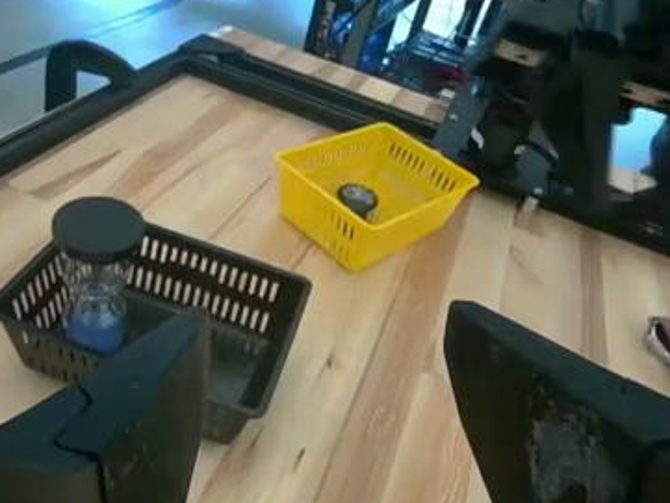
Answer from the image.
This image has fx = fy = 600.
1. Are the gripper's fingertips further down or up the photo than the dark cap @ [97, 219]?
The gripper's fingertips are further down in the photo.
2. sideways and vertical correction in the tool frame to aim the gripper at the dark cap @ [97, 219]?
To line the gripper up with the dark cap @ [97, 219] in its own frame, it should move 10.5 centimetres left and 4.8 centimetres down.
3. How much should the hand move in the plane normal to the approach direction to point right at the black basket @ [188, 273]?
The alignment correction needed for the black basket @ [188, 273] in the gripper's frame is 7.1 centimetres left and 11.0 centimetres down.
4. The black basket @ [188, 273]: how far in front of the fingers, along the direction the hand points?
The along-axis distance from the fingertips to the black basket @ [188, 273] works out to 26.2 centimetres.
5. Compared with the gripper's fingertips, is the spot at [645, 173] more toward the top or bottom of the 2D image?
The spot at [645, 173] is nearer the top of the 2D image than the gripper's fingertips.
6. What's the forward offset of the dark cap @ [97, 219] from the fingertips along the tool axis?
Measured along the approach axis, the fingertips are short of the dark cap @ [97, 219] by 19.4 centimetres.
